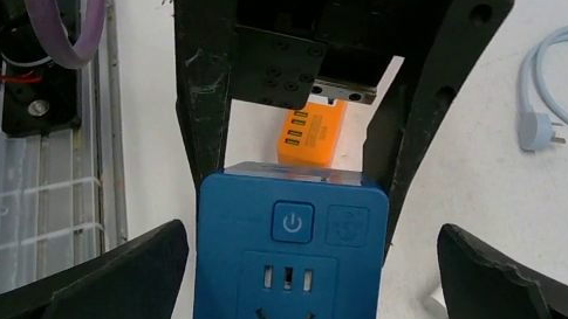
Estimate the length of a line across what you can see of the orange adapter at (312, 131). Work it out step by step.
Physical span ≈ 5.0 cm
Endpoints: (284, 125), (337, 138)
Span in the image = √((337 − 284)² + (138 − 125)²) = 55 px
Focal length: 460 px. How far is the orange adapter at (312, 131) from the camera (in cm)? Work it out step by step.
Depth = focal length × physical span ÷ span in the image = 460 × 5.0 ÷ 55 = 41.8 cm
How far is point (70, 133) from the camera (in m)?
0.441
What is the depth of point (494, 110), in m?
0.472
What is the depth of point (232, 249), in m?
0.142
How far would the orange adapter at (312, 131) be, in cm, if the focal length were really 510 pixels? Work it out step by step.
Depth = focal length × physical span ÷ span in the image = 510 × 5.0 ÷ 55 = 46.4 cm
